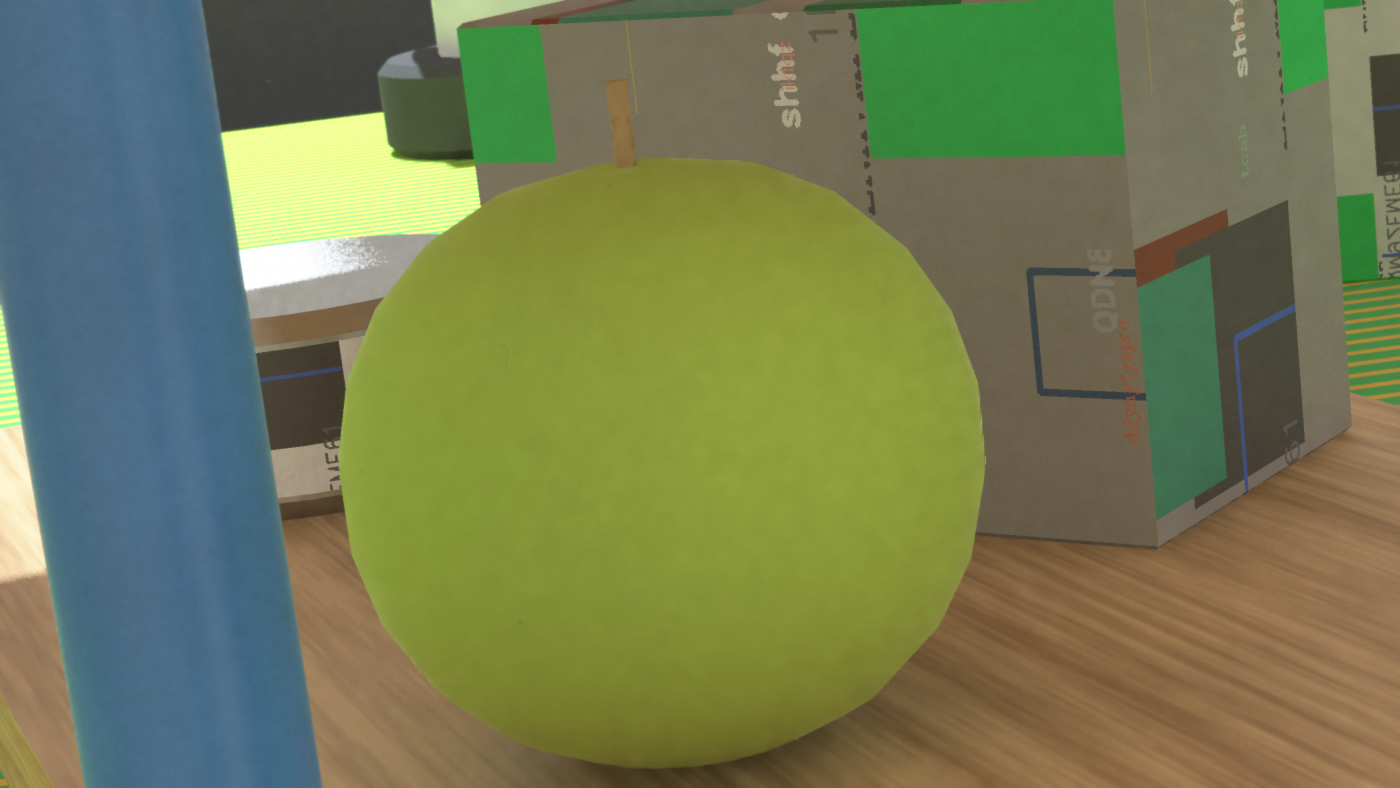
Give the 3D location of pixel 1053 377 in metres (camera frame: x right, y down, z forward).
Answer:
(0.051, -0.002, 0.408)

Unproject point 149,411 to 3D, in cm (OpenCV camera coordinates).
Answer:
(-4.5, 0.1, 23.4)

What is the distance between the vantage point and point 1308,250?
441 mm

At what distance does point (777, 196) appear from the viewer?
0.33 metres

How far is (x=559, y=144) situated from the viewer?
0.45 metres

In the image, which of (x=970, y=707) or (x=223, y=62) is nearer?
(x=970, y=707)

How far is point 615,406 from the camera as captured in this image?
1.003 ft

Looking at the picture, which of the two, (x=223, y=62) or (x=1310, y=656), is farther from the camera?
(x=223, y=62)

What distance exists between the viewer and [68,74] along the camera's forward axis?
227 mm

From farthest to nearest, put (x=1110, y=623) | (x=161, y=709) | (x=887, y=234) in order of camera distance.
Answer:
(x=1110, y=623) → (x=887, y=234) → (x=161, y=709)

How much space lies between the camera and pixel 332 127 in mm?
1188

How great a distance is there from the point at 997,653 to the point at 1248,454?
7.6 cm

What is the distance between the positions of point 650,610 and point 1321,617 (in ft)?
0.34

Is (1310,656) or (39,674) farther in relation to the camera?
(39,674)

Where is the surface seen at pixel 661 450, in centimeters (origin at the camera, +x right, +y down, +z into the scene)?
(-0.4, 0.6, 30.5)

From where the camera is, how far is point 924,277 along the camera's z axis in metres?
0.34

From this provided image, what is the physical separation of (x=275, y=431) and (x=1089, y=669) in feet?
0.55

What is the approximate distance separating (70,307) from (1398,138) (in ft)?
1.52

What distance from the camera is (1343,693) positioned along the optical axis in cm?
34.0

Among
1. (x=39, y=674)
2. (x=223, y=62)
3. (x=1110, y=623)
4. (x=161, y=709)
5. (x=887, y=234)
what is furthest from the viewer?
(x=223, y=62)

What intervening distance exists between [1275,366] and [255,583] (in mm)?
230

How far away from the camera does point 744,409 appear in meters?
0.31
